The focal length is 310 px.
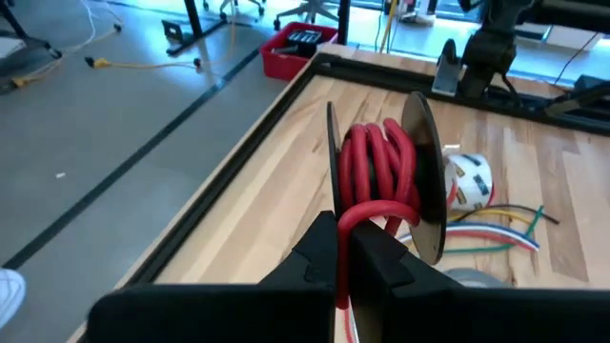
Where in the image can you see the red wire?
(340, 227)

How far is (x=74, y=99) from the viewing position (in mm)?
2230

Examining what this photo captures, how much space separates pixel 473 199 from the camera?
424 mm

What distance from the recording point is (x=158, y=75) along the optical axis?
244.0 centimetres

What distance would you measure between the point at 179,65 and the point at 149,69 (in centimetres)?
24.6

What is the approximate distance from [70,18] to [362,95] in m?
3.96

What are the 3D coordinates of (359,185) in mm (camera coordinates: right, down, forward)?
(17, 4, 104)

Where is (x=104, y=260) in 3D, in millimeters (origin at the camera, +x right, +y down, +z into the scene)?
(-883, 373, 1326)

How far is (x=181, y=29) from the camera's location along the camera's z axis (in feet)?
9.80

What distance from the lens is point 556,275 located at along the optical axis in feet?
1.35

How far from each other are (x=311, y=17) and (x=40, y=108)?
2281mm

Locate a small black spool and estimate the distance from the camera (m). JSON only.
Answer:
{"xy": [381, 171], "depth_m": 0.106}

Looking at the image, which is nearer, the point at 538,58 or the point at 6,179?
the point at 6,179

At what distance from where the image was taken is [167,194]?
62.66 inches

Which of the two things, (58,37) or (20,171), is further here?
(58,37)

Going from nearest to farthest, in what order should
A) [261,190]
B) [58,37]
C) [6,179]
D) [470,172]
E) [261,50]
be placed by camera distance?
[470,172]
[261,190]
[6,179]
[261,50]
[58,37]

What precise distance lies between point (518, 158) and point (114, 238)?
156.2cm

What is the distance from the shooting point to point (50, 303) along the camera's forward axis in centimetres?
119.1

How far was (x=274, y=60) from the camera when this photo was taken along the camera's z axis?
2.25 meters
